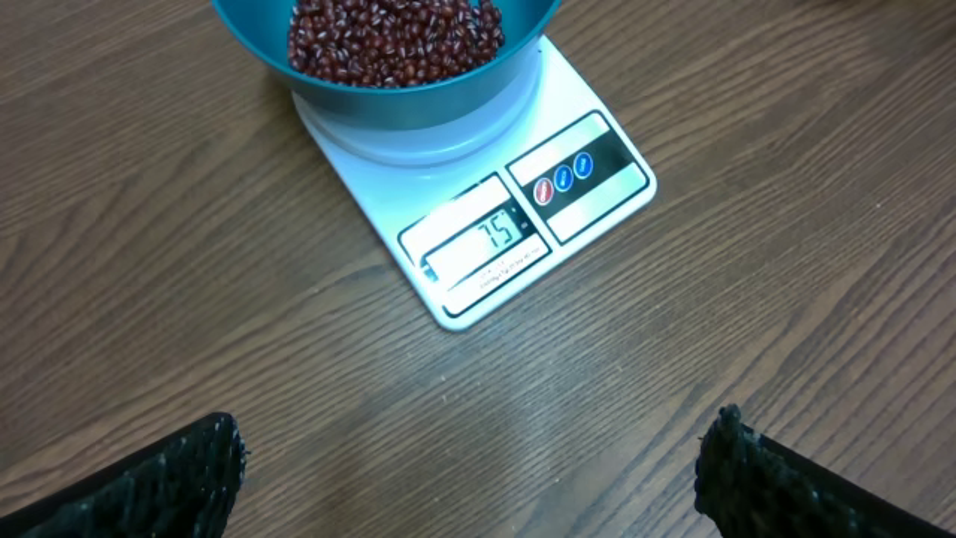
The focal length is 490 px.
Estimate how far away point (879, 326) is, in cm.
27.9
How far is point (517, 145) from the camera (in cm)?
27.7
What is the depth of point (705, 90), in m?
0.316
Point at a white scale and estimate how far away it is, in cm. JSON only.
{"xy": [489, 192], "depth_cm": 27.1}
